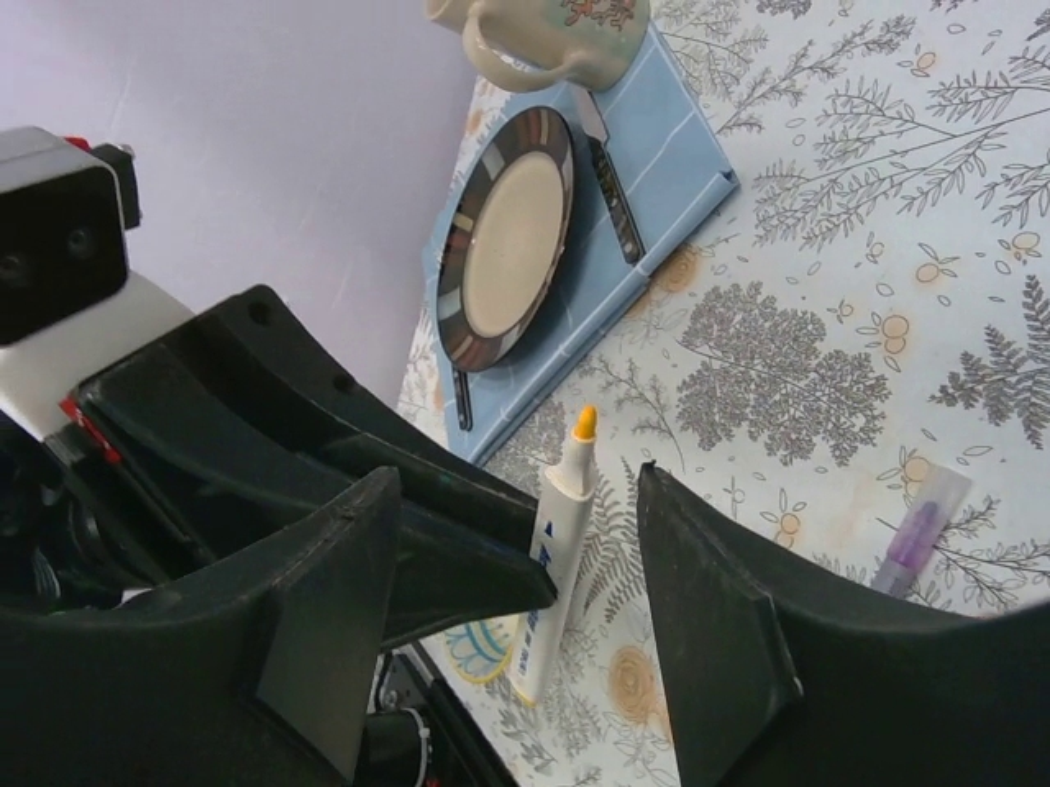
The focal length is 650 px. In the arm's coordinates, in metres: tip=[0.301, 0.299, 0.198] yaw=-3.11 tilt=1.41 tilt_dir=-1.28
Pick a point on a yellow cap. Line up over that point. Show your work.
Yellow cap: pixel (584, 430)
Going straight down, the gripper lands at: (928, 552)
Error right in the picture ~ 0.022 m, ignoring height (the point only appears left of the landing spot because of the viewpoint)
Error up in the picture ~ 0.006 m
Picture right, in the arm's axes = (cos(yaw), sin(yaw)) = (cos(-3.11), sin(-3.11)) = (-1.000, -0.032)
Picture up, in the arm's axes = (-sin(yaw), cos(yaw)) = (0.032, -1.000)
Move = error right * picture right + error up * picture up = 0.022 * (-1.000, -0.032) + 0.006 * (0.032, -1.000) = (-0.022, -0.007) m
New position = tip + move = (0.301, 0.299) + (-0.022, -0.007) = (0.279, 0.292) m
Distance to move = sqrt((-0.022)**2 + (-0.007)**2) = 0.023 m
Already lined up (within 0.02 m)? 0.023 >= 0.02, so no
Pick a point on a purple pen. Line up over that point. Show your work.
Purple pen: pixel (945, 487)
Going straight down, the gripper lands at: (928, 552)
Error right in the picture ~ 0.010 m
Error up in the picture ~ 0.023 m
Picture right, in the arm's axes = (cos(yaw), sin(yaw)) = (cos(-3.11), sin(-3.11)) = (-1.000, -0.032)
Picture up, in the arm's axes = (-sin(yaw), cos(yaw)) = (0.032, -1.000)
Move = error right * picture right + error up * picture up = 0.010 * (-1.000, -0.032) + 0.023 * (0.032, -1.000) = (-0.009, -0.023) m
New position = tip + move = (0.301, 0.299) + (-0.009, -0.023) = (0.292, 0.276) m
Distance to move = sqrt((-0.009)**2 + (-0.023)**2) = 0.025 m
Already lined up (within 0.02 m)? 0.025 >= 0.02, so no
